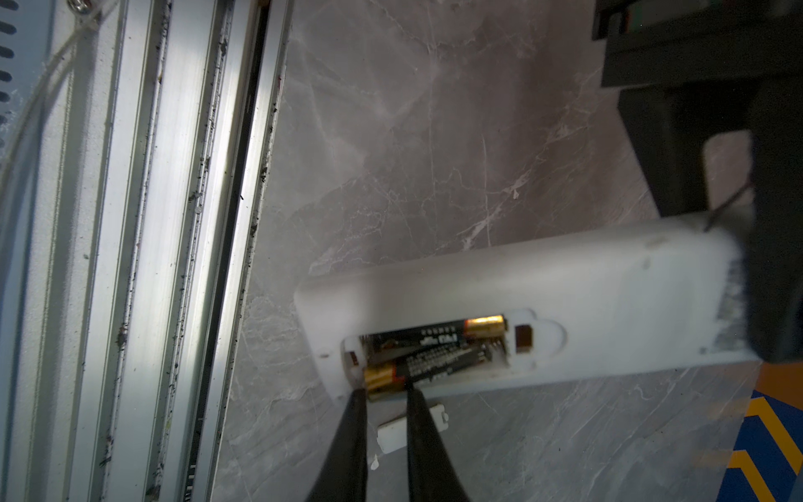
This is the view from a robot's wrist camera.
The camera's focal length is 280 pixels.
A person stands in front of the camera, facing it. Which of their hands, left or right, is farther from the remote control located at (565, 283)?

right

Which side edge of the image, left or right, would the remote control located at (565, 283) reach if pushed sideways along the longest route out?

left

